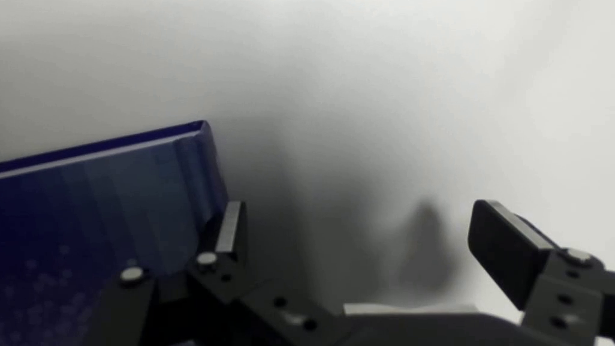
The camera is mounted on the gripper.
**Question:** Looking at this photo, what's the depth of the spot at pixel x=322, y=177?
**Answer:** 7.3 inches

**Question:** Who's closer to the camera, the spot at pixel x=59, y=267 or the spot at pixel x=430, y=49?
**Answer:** the spot at pixel x=59, y=267

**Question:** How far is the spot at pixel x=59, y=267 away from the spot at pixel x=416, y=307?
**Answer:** 6.4 inches

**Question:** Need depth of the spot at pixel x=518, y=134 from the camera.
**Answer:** 7.4 inches

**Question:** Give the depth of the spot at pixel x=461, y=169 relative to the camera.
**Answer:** 7.5 inches

